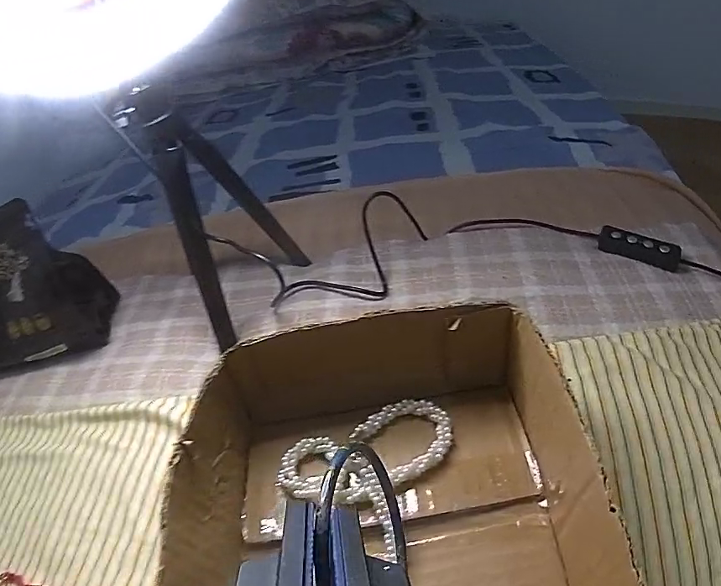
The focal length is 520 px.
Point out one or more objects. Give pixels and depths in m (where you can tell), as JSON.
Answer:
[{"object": "looped pearl necklace", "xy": [392, 443]}, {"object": "open cardboard box", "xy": [199, 468], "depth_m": 0.228}, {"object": "thin dark bangle", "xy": [375, 494]}]

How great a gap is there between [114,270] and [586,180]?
494mm

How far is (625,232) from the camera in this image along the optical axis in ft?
1.252

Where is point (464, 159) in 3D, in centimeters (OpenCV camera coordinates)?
(12.2, -15.8, 58.3)

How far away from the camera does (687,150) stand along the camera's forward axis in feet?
4.127

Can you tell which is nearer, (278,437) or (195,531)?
(195,531)

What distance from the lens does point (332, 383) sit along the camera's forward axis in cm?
28.3

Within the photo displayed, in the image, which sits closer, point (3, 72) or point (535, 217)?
point (3, 72)

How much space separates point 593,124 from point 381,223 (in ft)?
1.277

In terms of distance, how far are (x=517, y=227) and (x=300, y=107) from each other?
566 millimetres

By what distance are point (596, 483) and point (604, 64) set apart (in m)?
1.639

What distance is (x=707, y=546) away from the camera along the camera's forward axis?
18.9 centimetres

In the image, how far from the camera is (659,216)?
42.0cm

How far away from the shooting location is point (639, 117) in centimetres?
145.6

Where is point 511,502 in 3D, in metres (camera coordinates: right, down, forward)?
(0.076, 0.100, 0.232)

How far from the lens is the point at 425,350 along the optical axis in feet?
0.907

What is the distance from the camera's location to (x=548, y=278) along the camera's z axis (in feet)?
1.214

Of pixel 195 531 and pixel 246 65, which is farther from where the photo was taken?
pixel 246 65
